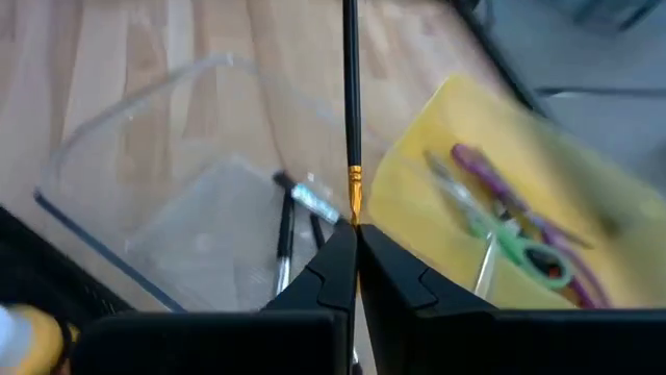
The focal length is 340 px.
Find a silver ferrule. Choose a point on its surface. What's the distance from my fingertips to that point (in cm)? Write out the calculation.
Where the fingertips would meet: pixel (365, 244), depth ≈ 10.9 cm
Silver ferrule: pixel (304, 196), depth ≈ 31.6 cm
Forward = object depth - fingertip depth = 31.6 - 10.9 = 20.7 cm
Right of the fingertips ≈ -3.6 cm
Down from the fingertips ≈ -0.9 cm
Total distance = sqrt(forward^2 + right^2 + down^2) = sqrt(20.7^2 + (-3.6)^2 + (-0.9)^2) = 21.0 cm
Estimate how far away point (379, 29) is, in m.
0.502
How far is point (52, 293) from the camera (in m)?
0.229
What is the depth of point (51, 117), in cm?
30.1
